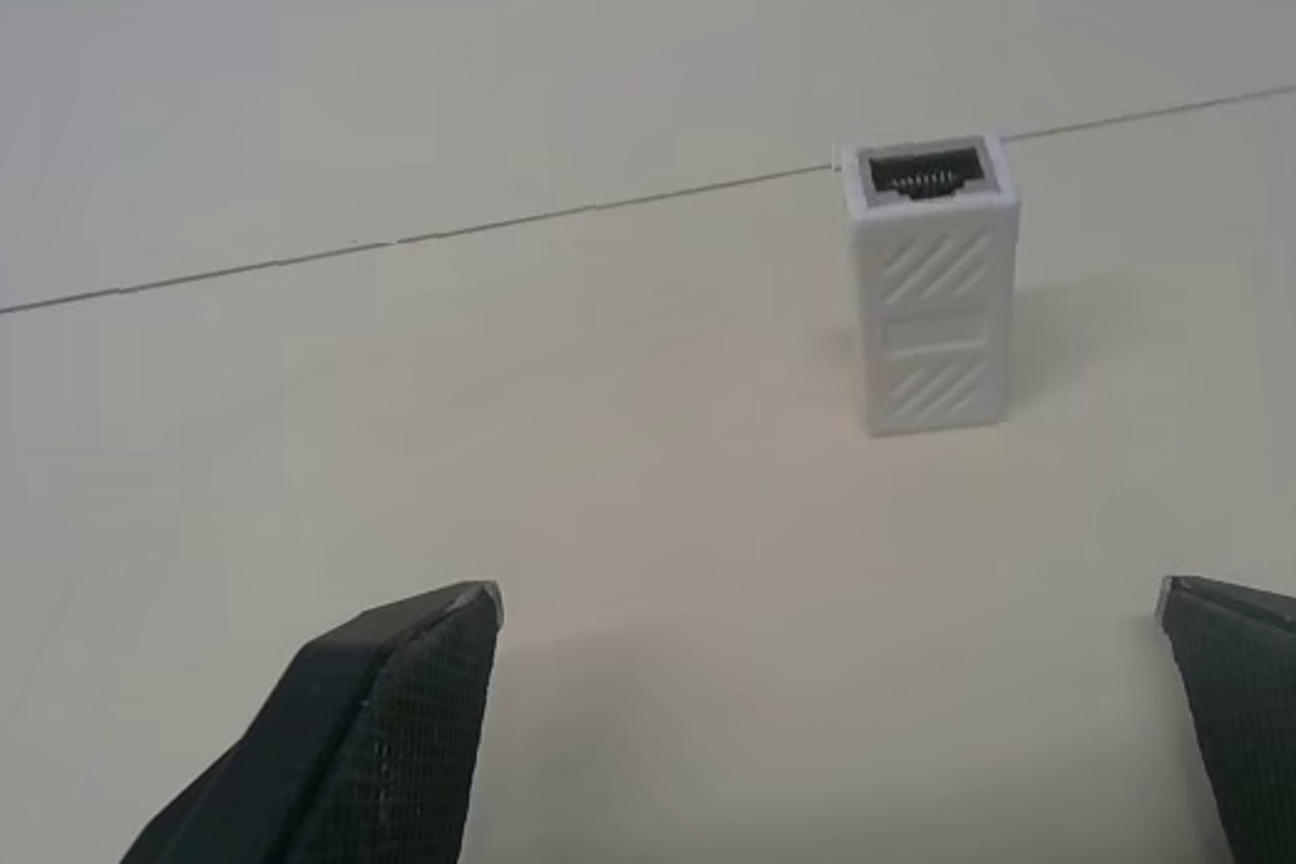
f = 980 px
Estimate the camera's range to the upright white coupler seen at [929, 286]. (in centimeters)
11.1 cm from the camera.

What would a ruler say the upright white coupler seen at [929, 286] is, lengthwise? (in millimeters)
Looks like 35 mm.

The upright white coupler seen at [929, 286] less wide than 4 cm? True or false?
True.

